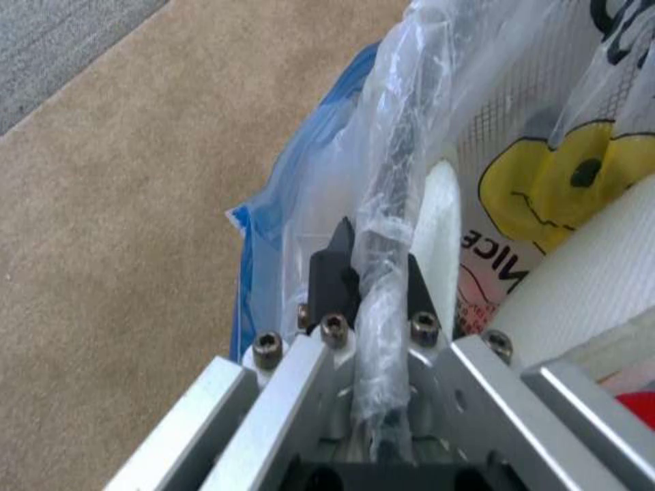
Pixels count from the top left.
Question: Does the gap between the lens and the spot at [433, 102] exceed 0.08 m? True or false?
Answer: true

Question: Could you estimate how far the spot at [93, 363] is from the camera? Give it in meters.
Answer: I'd estimate 0.382 m.

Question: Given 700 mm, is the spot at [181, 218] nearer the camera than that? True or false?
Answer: true

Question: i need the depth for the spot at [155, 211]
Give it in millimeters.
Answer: It's about 463 mm away.

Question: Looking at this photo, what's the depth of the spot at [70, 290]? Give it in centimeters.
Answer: Roughly 40.6 cm from the viewpoint.

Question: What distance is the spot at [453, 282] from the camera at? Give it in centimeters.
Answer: 13.7 cm.

